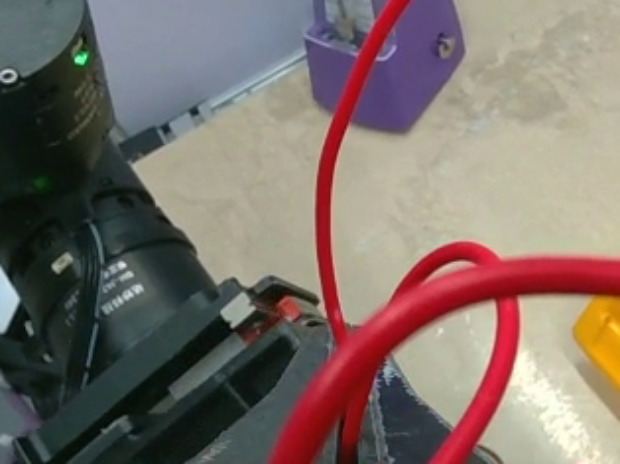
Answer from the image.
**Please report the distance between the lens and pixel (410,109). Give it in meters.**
0.587 m

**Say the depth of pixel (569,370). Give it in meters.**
0.456 m

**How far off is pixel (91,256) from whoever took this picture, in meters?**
0.244 m

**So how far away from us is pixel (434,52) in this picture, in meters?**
0.588 m

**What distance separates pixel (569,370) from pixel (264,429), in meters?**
0.402 m

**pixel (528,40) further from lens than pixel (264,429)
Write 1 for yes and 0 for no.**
1

